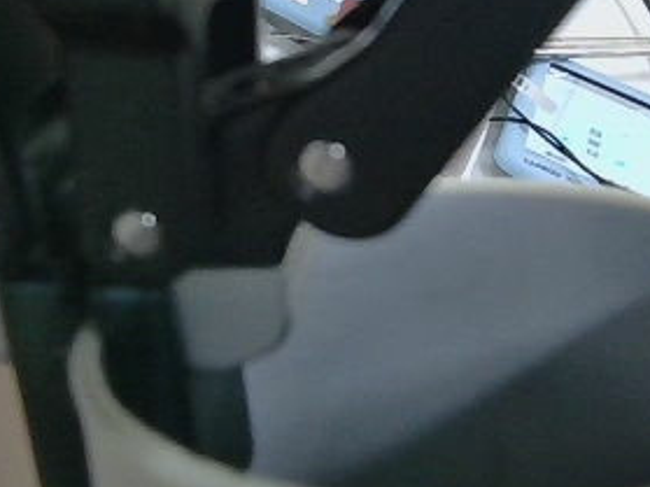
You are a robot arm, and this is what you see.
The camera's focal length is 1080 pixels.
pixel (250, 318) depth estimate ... 117 millimetres
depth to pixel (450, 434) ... 163 millimetres
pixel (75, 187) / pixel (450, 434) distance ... 76 millimetres
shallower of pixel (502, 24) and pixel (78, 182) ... pixel (502, 24)
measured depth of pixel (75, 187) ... 112 millimetres
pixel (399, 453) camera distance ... 164 millimetres
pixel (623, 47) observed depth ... 1000 millimetres
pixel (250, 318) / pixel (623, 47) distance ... 949 millimetres
